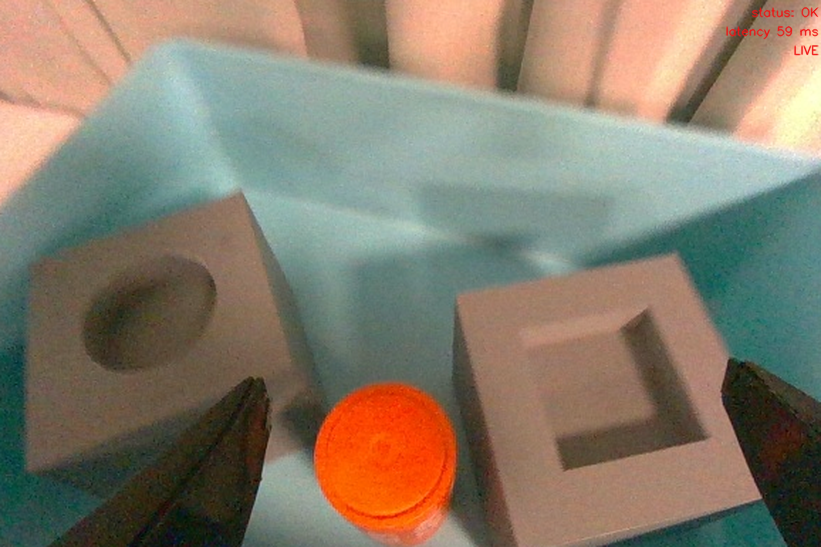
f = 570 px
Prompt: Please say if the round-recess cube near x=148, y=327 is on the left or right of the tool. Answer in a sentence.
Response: The round-recess cube near x=148, y=327 lies to the gripper's left.

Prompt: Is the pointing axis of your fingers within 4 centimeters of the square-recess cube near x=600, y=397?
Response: no

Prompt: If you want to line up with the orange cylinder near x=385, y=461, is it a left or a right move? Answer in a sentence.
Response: To center on the orange cylinder near x=385, y=461, the arm must translate left.

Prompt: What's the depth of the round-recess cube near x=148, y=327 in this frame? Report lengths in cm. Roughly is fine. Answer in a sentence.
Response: The photo places the round-recess cube near x=148, y=327 at a depth of 22 centimeters.

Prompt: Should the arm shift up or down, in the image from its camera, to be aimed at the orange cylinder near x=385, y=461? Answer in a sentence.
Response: As shown by the wrist cam, the gripper reaches the orange cylinder near x=385, y=461 in aim by moving down.

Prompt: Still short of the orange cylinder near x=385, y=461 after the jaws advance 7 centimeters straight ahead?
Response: no

